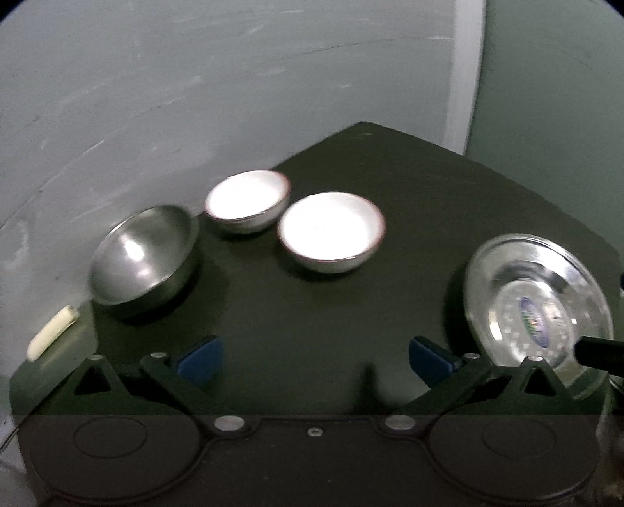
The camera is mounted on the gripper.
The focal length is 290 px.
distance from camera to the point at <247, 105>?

306 millimetres.

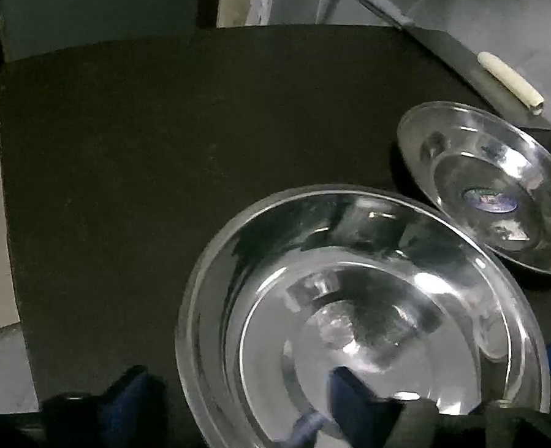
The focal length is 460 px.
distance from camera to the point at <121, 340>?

179 millimetres.

